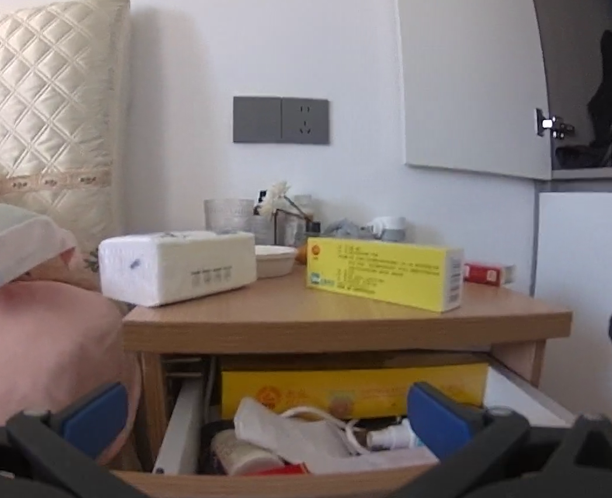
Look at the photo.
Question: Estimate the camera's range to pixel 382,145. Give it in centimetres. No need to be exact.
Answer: It's about 79 centimetres away.

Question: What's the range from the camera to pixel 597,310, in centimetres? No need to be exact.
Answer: Looks like 66 centimetres.

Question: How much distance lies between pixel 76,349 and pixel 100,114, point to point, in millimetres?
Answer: I'd say 385 millimetres.

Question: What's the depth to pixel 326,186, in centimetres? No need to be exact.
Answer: Estimated at 78 centimetres.

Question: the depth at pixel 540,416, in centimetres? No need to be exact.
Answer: 31 centimetres.

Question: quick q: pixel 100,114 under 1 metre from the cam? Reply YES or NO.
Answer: YES

